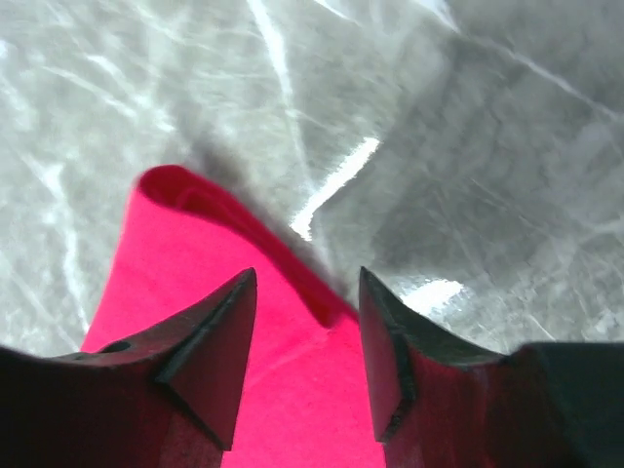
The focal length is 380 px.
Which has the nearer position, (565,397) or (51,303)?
(565,397)

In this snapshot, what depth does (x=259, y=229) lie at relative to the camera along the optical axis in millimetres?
169

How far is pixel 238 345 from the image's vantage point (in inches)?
4.70

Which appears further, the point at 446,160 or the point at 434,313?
the point at 434,313

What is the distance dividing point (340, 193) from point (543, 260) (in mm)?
74

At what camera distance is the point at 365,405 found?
0.611ft

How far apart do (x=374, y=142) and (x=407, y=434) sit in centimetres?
9.4

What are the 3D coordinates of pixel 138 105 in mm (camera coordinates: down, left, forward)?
(-57, 82, 172)

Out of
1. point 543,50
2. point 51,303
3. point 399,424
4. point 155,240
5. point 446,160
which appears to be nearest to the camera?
point 399,424

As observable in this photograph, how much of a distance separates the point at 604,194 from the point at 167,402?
127mm

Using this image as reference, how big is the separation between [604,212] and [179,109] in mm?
161

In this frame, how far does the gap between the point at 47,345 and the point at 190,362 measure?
12.92 inches

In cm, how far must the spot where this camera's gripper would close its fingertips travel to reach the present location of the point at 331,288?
2.1

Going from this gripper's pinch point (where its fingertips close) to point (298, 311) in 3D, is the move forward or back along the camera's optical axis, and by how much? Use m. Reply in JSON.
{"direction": "forward", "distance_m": 0.025}

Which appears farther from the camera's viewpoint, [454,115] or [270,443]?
[270,443]

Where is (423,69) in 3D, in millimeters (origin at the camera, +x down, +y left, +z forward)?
(-50, -32, 118)

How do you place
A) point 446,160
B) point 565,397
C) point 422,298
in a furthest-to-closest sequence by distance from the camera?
point 422,298 > point 446,160 > point 565,397

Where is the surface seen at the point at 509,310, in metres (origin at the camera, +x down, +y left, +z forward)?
(0.029, -0.069, 0.139)

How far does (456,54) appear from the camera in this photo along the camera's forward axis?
4.45 inches

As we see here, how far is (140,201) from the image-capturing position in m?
0.178

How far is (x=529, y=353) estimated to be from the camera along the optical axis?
0.034 meters

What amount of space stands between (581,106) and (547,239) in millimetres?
42

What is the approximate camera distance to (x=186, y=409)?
0.247 feet

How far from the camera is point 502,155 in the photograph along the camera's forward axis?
119 mm

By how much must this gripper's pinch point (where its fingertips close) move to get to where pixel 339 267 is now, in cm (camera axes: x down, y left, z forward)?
(-0.3, -1.4, 1.3)

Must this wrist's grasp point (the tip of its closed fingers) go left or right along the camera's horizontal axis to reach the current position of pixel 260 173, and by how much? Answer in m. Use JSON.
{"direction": "left", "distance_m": 0.019}

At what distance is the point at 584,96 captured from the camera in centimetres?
10.5
